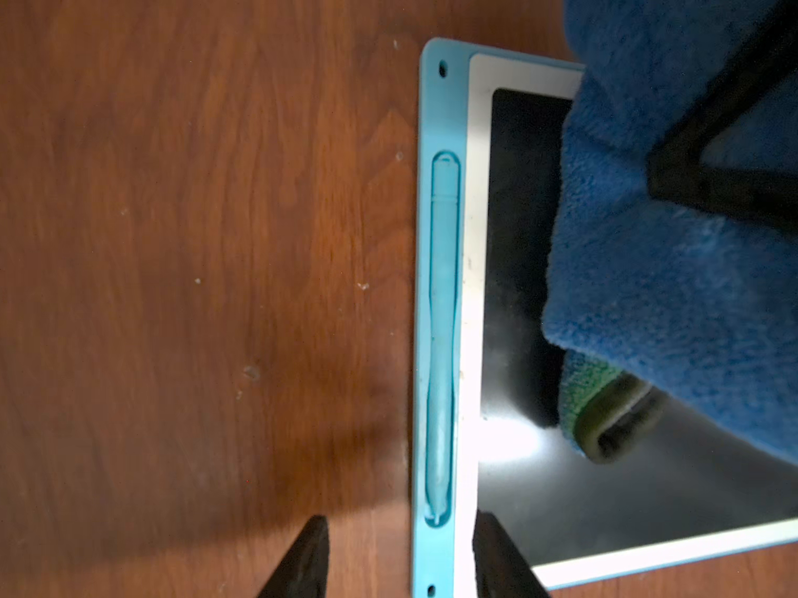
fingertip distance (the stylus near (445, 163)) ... 10.5cm.
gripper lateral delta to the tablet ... 13.3cm right.
